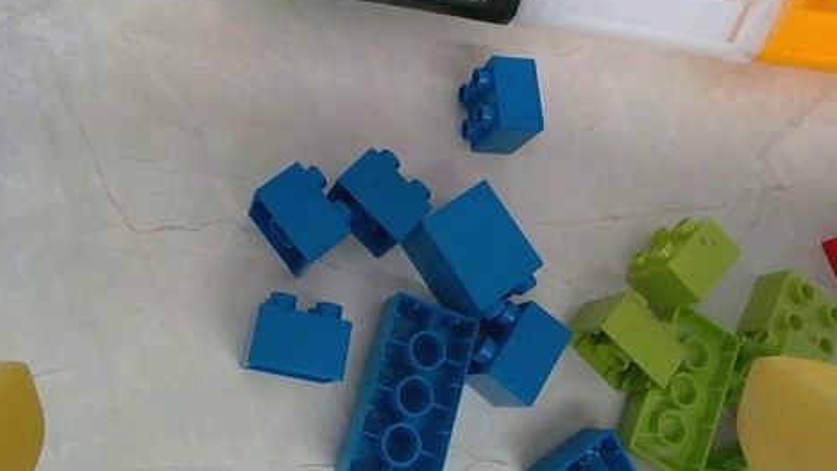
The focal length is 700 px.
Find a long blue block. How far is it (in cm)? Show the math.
Location: (410, 396)
Opposite edges: (360, 385), (457, 412)
Apparent size = √((457 - 360)² + (412 - 385)²) = 101 px
Real size ≈ 3.5 cm
Depth = focal length × real size / apparent size = 700 × 3.5 / 101 = 24.3 cm
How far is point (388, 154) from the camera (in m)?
0.259
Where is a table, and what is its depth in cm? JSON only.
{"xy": [38, 59], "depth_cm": 26.8}
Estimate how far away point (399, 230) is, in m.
0.249
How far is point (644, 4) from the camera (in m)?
0.305
